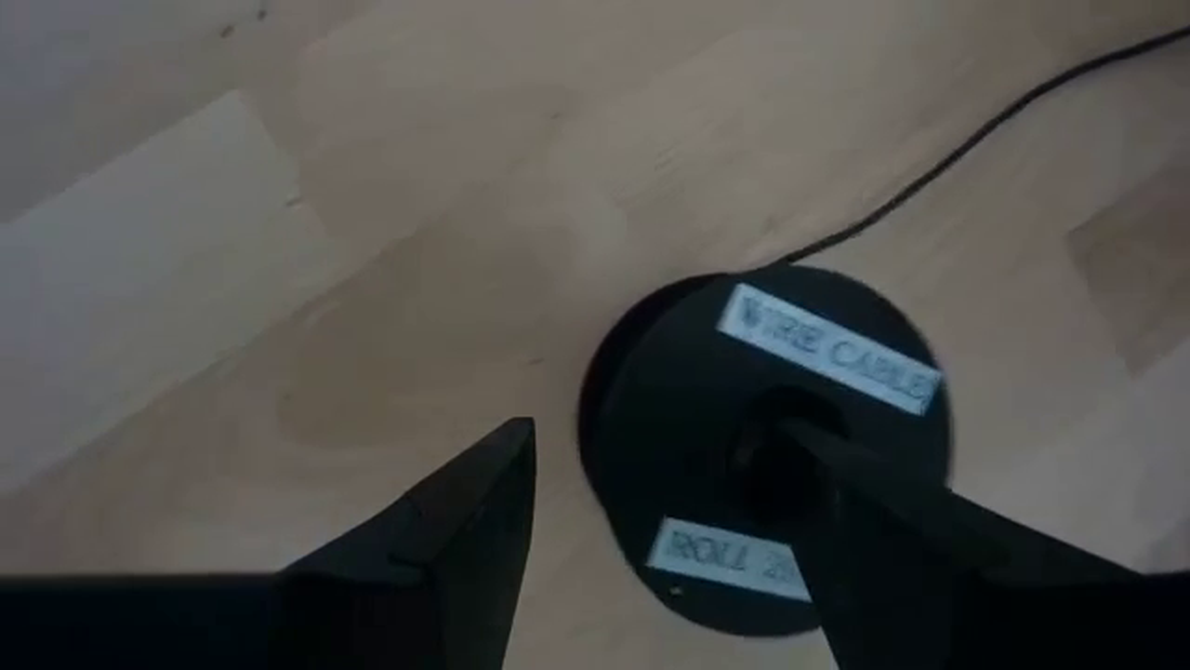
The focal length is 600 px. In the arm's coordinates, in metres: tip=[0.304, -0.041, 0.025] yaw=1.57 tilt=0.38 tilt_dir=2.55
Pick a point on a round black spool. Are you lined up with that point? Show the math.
Round black spool: at (688, 393)
Where the gripper would land: (646, 440)
Error right in the image ≈ 0.009 m
Error up in the image ≈ 0.009 m
Image right, in the arm's axes = (cos(yaw), sin(yaw)) = (cos(1.57), sin(1.57)) = (0.001, 1.000)
Image up, in the arm's axes = (-sin(yaw), cos(yaw)) = (-1.000, 0.001)
Move = error right * image right + error up * image up = 0.009 * (0.001, 1.000) + 0.009 * (-1.000, 0.001) = (-0.009, 0.009) m
Target = tip + move = (0.304, -0.041) + (-0.009, 0.009) = (0.295, -0.032) m
Length of the move = sqrt((-0.009)^2 + 0.009^2) = 0.013 m
Lined up (within 0.02 m)? 0.013 < 0.02, so yes
